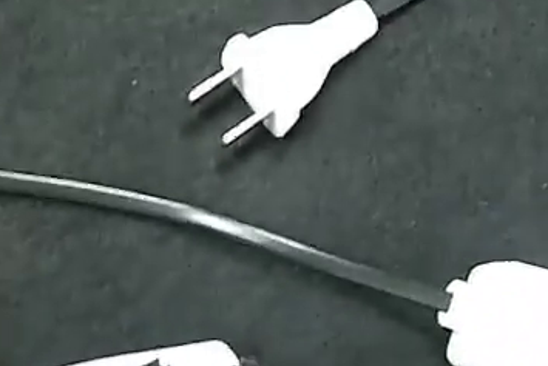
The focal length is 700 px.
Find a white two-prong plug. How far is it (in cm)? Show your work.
Location: (280, 67)
Edge pixels: (253, 36), (317, 92)
Span in the image = √((317 - 253)² + (92 - 36)²) = 85 px
Actual span ≈ 2.0 cm
Distance = focal length · actual span / span in the image = 700 · 2.0 / 85 = 16.5 cm
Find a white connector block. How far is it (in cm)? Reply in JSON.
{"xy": [547, 335], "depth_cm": 16.2}
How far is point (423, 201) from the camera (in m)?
0.182
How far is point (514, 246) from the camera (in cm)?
18.6
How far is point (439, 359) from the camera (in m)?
0.183
